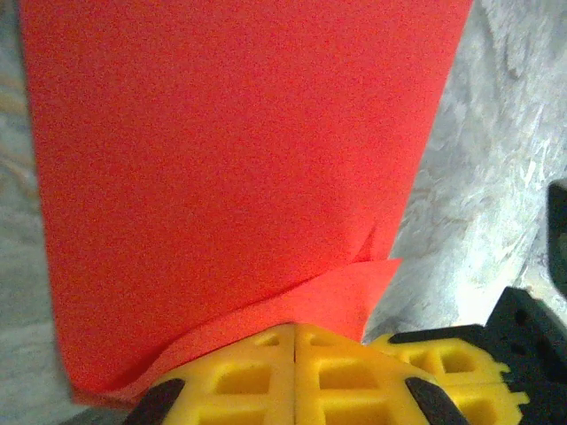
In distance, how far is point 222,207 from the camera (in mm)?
65

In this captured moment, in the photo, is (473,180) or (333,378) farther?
(473,180)

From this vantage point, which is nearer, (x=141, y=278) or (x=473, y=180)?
(x=141, y=278)

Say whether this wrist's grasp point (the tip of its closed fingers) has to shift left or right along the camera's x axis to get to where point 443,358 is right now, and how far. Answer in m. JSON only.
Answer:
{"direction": "right", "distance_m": 0.056}

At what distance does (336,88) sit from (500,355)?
110 mm

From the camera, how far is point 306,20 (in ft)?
0.21

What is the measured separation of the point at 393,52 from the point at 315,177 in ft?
0.12

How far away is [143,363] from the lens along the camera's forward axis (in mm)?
64

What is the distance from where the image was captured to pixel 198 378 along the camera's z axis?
64 millimetres

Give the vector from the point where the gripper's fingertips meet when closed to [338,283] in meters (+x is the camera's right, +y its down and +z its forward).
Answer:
(0.014, -0.013, 0.014)

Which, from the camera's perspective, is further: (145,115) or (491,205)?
(491,205)

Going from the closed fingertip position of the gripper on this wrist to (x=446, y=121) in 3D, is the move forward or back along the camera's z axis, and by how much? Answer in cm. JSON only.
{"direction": "forward", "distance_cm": 3.1}

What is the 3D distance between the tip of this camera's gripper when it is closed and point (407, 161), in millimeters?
66

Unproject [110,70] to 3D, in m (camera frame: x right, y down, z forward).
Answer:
(-0.022, -0.018, 0.044)

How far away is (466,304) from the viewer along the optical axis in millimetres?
286

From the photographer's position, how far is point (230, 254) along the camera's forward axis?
0.231ft

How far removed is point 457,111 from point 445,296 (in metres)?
0.13

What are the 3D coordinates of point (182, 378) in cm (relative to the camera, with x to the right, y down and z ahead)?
(-2.0, 3.1, 6.4)

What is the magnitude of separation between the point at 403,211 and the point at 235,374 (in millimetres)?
82

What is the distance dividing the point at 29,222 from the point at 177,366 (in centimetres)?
4.0

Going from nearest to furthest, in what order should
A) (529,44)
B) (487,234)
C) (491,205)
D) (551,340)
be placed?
(551,340) < (529,44) < (491,205) < (487,234)

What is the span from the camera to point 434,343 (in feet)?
0.42

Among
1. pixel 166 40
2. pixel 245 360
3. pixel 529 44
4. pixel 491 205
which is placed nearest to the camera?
pixel 166 40

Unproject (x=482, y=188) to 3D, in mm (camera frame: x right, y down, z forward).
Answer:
(107, -14, 191)

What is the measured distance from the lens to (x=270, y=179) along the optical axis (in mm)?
71

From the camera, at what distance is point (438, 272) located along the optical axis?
18.8 cm

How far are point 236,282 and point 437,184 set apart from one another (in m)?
0.10
